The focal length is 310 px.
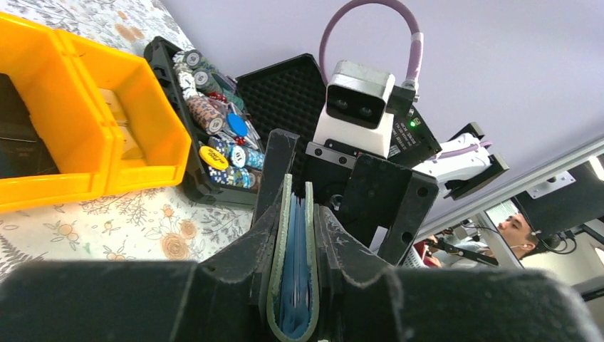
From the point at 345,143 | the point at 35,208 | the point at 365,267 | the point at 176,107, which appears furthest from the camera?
the point at 176,107

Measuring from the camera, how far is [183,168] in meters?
0.426

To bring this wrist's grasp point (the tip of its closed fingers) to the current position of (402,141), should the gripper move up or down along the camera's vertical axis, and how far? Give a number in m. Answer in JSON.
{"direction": "up", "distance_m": 0.051}

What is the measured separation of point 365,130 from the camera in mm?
232

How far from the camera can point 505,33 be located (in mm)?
685

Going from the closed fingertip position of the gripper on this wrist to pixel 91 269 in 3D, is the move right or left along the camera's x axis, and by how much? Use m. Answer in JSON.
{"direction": "left", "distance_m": 0.020}

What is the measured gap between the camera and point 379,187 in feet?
0.744

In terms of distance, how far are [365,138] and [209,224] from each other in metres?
0.332

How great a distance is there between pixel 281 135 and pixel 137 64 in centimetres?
31.1

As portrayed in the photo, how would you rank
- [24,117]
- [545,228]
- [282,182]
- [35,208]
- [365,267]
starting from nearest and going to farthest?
[365,267], [282,182], [35,208], [24,117], [545,228]

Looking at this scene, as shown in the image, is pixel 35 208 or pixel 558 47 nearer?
pixel 35 208

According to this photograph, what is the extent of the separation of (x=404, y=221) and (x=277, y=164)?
98 mm

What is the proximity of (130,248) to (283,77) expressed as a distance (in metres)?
0.535

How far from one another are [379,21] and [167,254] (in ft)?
2.221

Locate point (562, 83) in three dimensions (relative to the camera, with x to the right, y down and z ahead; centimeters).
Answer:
(59.5, -21.0, 69.6)

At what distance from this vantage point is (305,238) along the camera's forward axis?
10.8 centimetres

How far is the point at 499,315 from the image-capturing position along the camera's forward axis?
0.097 ft

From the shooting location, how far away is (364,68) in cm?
20.9

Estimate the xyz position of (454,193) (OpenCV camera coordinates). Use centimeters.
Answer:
(26.4, 3.4, 53.5)

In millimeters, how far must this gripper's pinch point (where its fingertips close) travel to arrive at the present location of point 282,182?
74

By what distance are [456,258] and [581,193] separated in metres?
0.650

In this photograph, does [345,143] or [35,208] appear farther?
[35,208]

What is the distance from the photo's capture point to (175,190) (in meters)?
0.459

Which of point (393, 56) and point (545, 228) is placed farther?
point (545, 228)

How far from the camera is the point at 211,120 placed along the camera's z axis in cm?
50.4

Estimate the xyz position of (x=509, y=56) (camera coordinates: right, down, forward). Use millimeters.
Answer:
(475, -271, 698)

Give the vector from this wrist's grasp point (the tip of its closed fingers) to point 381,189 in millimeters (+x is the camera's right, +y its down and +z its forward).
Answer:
(60, -7, 78)
